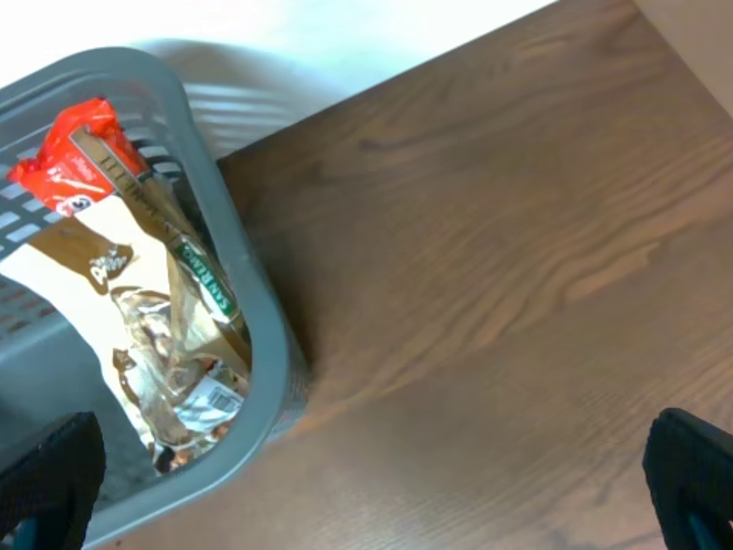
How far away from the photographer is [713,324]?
489mm

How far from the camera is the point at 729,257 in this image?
0.51 meters

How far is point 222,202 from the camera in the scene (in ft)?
0.94

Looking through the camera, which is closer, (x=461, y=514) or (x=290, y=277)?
(x=461, y=514)

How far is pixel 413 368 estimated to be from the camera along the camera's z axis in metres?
0.52

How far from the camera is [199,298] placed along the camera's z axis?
362 mm

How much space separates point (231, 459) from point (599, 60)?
608mm

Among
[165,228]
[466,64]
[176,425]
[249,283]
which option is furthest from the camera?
[466,64]

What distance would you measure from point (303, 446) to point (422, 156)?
355 millimetres

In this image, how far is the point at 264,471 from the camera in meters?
0.51

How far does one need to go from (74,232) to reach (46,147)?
0.205 feet

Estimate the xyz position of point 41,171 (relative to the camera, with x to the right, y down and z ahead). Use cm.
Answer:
(-22.6, -7.2, 34.9)

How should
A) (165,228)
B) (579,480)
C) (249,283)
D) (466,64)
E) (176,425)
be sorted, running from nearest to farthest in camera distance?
(249,283) < (165,228) < (176,425) < (579,480) < (466,64)

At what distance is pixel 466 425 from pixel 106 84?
0.43m

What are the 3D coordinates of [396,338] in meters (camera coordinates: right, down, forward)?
(0.032, 0.068, 0.533)

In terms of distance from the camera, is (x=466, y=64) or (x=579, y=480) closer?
(x=579, y=480)

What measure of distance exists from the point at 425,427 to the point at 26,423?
423 millimetres

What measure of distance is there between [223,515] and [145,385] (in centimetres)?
19.8

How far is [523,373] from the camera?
1.651ft

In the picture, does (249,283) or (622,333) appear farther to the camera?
(622,333)

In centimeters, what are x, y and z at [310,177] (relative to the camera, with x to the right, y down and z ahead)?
(-6.8, -11.8, 60.7)

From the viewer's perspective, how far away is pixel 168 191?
0.38m

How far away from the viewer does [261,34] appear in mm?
491
